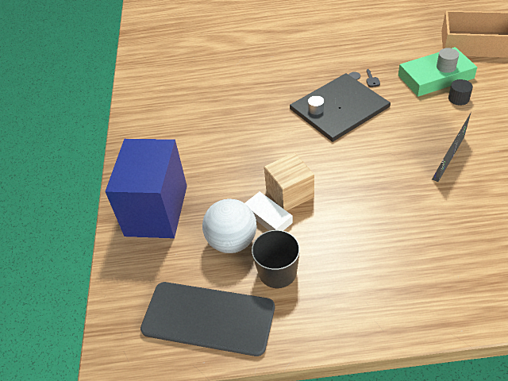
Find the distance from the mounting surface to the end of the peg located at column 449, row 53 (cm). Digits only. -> 2.5
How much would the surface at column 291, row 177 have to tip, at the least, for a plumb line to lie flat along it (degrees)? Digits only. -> 90
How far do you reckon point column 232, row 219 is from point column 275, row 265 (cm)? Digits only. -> 8.1
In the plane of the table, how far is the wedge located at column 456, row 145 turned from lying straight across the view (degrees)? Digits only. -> 57
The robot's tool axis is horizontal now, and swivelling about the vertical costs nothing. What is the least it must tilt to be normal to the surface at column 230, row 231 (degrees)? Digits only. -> 40
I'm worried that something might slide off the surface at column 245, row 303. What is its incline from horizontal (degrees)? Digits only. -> 0
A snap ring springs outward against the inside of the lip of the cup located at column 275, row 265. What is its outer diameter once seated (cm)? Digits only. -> 5.3
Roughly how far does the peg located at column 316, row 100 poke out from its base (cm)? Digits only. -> 1.7
